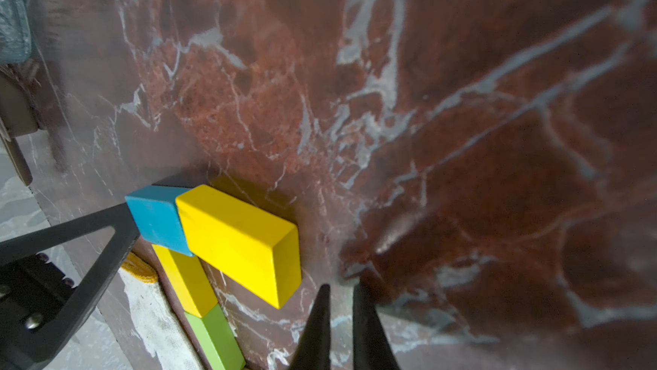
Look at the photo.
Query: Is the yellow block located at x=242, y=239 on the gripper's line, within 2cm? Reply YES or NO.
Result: NO.
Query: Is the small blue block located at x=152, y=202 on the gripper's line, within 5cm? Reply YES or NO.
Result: NO.
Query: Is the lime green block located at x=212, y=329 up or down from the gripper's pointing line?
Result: Down.
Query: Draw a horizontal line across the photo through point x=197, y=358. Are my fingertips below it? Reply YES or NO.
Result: NO.
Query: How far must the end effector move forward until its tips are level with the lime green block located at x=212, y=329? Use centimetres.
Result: About 3.5cm.
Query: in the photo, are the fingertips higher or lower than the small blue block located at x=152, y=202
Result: Lower.
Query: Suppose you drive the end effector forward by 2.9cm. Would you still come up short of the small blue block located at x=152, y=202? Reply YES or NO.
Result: YES.
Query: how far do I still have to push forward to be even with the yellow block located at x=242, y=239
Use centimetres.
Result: About 1.0cm.
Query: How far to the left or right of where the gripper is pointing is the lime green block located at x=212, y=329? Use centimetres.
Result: 8.4cm left.
